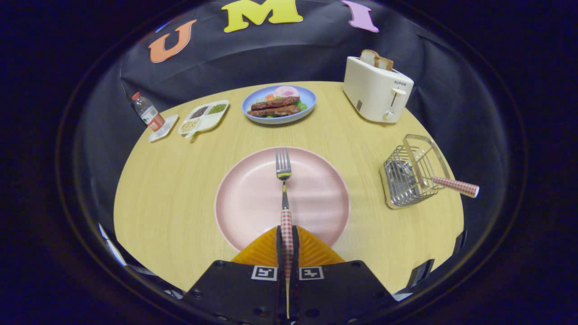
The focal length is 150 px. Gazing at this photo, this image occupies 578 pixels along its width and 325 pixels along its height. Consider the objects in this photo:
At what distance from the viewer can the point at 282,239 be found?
0.113 meters

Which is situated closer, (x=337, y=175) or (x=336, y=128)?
(x=337, y=175)

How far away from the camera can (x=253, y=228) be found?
0.188 meters

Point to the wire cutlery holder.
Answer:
(409, 173)

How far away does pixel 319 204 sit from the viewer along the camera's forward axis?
20.8cm

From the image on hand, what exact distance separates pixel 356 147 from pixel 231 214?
0.902 ft

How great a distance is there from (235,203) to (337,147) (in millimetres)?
224

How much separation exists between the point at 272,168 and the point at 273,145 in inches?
2.71

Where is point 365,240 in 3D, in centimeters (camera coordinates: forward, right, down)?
(17.2, 11.0, 13.1)

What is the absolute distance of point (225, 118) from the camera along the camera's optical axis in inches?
14.32

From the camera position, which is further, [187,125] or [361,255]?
[187,125]

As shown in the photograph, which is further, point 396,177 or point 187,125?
point 187,125

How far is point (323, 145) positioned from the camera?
0.947 feet

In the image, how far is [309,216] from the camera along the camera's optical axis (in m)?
0.198

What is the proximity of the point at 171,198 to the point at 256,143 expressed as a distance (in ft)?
0.791

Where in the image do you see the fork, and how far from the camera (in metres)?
(283, 176), 0.194 metres

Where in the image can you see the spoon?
(453, 185)

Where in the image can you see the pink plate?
(253, 198)

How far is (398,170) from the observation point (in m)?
0.182

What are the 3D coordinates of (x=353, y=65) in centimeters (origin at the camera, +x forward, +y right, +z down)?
(27.3, 16.3, -31.1)

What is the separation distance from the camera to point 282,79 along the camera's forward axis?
558mm
